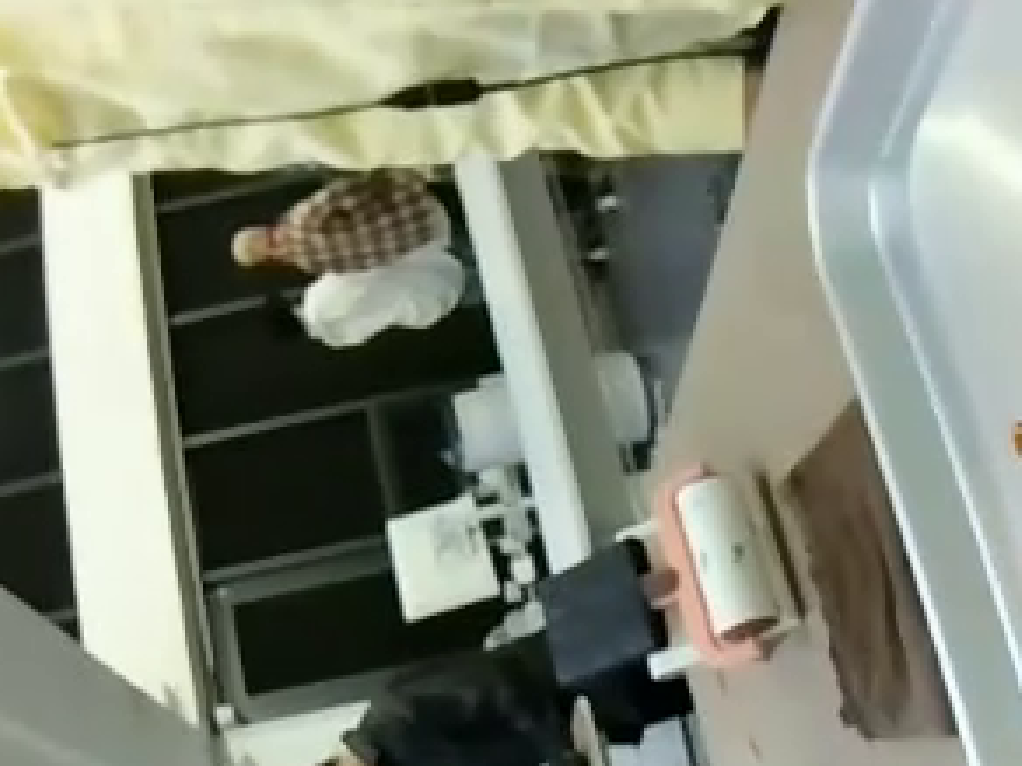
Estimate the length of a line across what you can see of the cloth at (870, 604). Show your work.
Real span ≈ 16.5 cm
Edge pixels: (829, 430), (902, 737)
Apparent span = √((902 − 829)² + (737 − 430)²) = 316 px
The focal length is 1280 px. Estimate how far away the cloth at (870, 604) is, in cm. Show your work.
Distance from the camera = focal length × real span ÷ apparent span = 1280 × 16.5 ÷ 316 = 66.8 cm
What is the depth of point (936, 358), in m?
0.515
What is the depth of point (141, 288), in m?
6.498
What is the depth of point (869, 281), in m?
0.550
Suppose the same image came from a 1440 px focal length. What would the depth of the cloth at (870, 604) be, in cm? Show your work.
Distance from the camera = focal length × real span ÷ apparent span = 1440 × 16.5 ÷ 316 = 75.2 cm
